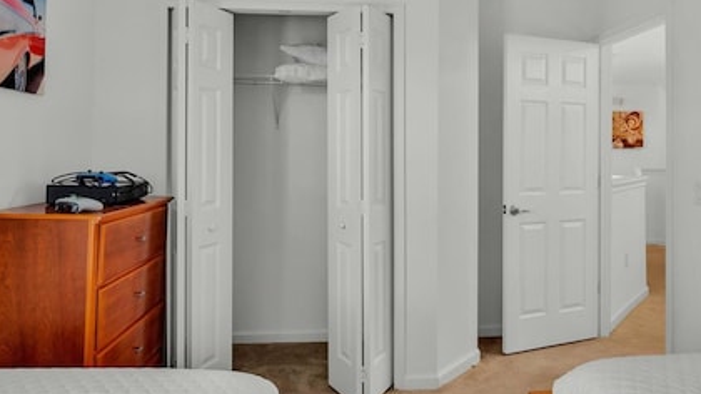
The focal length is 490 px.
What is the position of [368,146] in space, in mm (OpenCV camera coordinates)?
(96, -262, 2490)

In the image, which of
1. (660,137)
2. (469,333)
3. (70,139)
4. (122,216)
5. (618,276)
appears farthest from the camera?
(660,137)

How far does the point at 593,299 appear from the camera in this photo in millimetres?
3416

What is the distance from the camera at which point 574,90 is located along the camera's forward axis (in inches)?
129

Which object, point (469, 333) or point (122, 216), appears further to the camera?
point (469, 333)

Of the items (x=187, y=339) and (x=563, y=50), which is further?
(x=563, y=50)

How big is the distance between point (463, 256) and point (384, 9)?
150 cm

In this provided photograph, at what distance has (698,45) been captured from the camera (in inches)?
93.3

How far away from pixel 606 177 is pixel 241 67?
104 inches

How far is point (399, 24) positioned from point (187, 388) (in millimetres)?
2013

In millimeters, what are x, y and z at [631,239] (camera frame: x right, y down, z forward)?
(2340, 350, 3958)

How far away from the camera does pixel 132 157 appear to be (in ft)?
8.85

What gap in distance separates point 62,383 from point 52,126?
4.32 feet

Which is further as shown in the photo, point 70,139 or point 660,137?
point 660,137

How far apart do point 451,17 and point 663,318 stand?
291cm

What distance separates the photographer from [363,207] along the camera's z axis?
2521 mm

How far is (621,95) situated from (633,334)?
15.9 ft

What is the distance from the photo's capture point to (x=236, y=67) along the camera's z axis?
3327 millimetres

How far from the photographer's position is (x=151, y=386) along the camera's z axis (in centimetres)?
148

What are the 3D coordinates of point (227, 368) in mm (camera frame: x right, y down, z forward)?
(-629, 885, 2689)

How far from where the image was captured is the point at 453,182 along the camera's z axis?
2.85m

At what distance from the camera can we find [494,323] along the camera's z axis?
3.56 metres

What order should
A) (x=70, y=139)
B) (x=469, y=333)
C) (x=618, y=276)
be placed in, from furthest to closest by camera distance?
(x=618, y=276) > (x=469, y=333) > (x=70, y=139)
